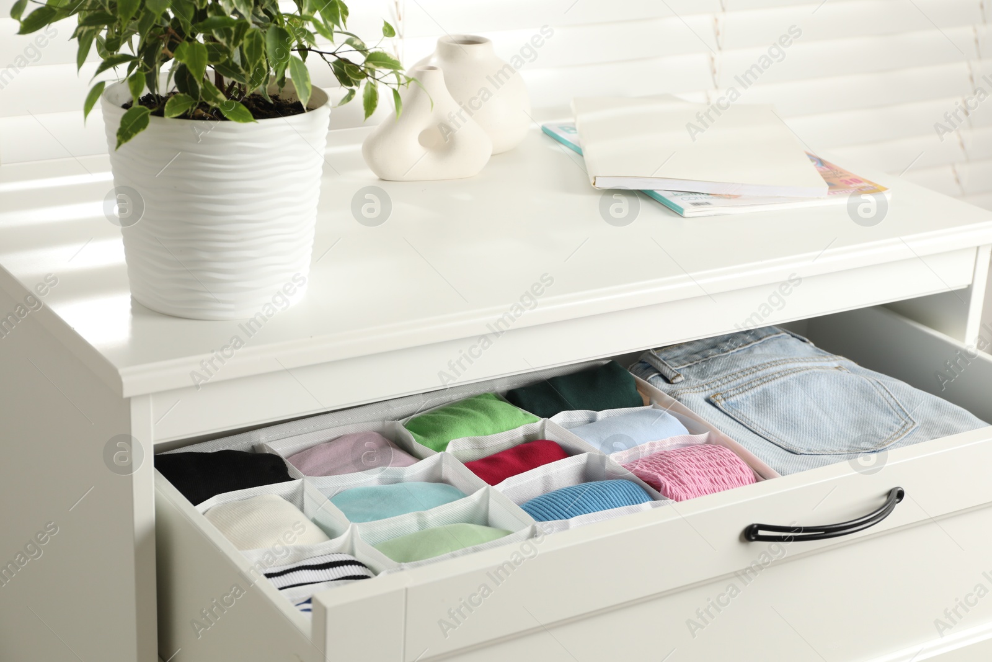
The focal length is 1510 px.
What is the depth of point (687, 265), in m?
1.02
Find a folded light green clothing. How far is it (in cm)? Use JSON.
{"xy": [467, 420], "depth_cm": 108.5}
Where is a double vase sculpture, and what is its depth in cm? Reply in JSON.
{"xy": [451, 114], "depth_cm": 116.7}
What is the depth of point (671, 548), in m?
0.88
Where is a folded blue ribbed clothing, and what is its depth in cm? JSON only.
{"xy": [585, 499], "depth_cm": 96.9}
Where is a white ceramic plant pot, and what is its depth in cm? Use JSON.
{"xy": [218, 208], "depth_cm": 87.3}
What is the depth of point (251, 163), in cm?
87.1
